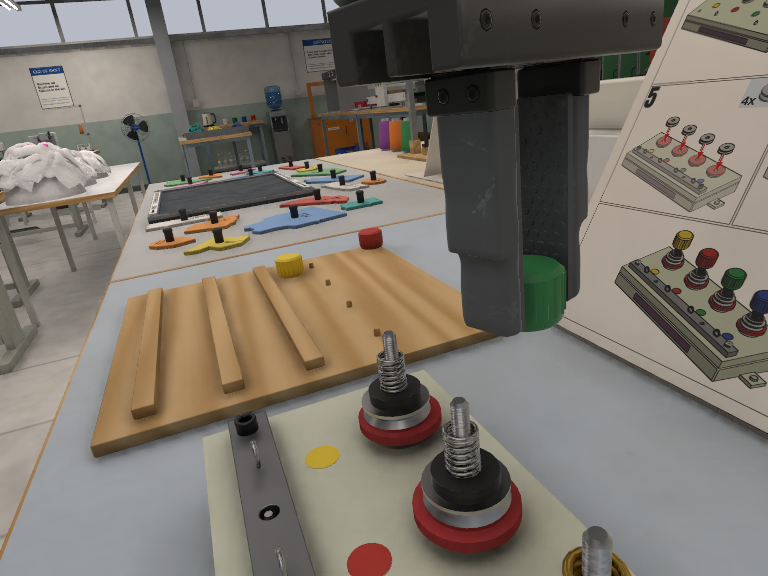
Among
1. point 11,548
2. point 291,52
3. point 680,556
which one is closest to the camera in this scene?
point 680,556

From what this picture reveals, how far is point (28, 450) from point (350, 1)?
2072mm

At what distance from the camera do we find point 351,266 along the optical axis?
1.861 feet

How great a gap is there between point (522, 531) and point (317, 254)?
0.52 metres

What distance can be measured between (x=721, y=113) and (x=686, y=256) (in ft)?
0.30

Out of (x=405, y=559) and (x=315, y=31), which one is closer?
(x=405, y=559)

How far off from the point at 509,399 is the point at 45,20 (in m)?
9.73

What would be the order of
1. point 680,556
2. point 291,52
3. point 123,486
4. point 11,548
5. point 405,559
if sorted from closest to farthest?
point 405,559
point 680,556
point 11,548
point 123,486
point 291,52

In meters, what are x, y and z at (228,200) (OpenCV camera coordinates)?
(-0.342, -0.193, 1.136)

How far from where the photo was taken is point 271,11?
28.370ft

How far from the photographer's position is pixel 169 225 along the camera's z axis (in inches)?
37.45

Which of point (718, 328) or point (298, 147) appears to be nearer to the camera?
point (718, 328)

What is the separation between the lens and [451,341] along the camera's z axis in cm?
37.2

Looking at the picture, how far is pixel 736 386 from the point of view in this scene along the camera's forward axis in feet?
0.87

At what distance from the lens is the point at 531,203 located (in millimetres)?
193

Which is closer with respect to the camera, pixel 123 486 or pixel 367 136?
pixel 123 486

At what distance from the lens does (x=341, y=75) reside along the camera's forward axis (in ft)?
0.48

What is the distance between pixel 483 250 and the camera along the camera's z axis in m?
0.16

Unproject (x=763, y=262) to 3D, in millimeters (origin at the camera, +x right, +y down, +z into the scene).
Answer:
(199, -13, 270)

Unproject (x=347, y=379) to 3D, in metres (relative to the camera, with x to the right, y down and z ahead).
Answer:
(-0.025, 0.062, 0.349)

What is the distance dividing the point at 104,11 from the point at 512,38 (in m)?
9.72

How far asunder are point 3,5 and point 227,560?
9076mm

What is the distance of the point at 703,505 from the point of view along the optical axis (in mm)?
219
